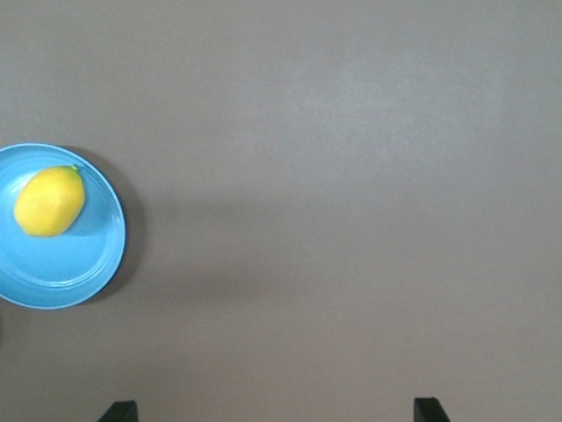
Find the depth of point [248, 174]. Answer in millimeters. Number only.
585
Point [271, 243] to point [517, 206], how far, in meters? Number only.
0.319
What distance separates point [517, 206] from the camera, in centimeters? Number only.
58.1
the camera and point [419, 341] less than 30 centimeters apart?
no
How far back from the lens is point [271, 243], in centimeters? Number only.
59.3
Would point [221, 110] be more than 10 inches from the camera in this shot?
yes
